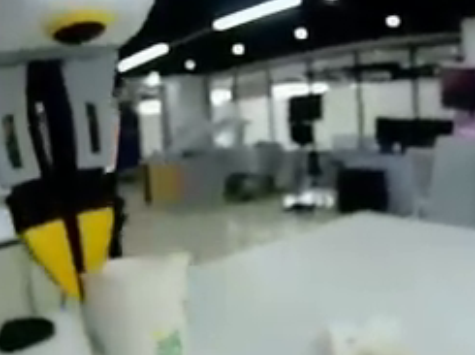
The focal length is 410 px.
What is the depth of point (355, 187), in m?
4.711
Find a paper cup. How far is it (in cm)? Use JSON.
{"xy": [136, 293], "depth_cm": 20.0}
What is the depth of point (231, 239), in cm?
420.9
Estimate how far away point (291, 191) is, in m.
6.035
